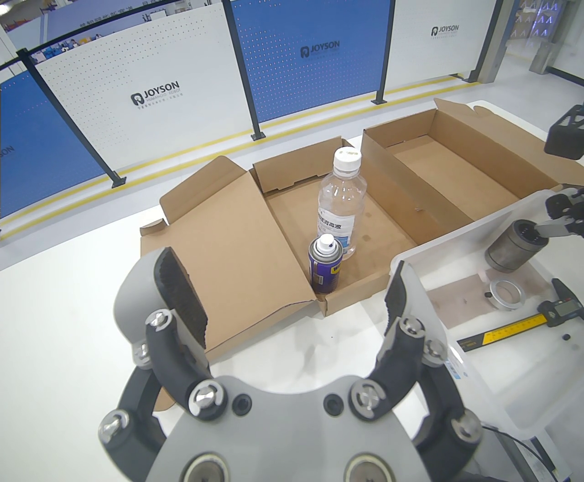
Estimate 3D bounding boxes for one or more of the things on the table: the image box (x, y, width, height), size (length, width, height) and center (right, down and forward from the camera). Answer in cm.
- cardboard box: [141, 157, 174, 203]; [34.2, 25.1, 9.2]; [-14.3, 1.9, 35.8] cm

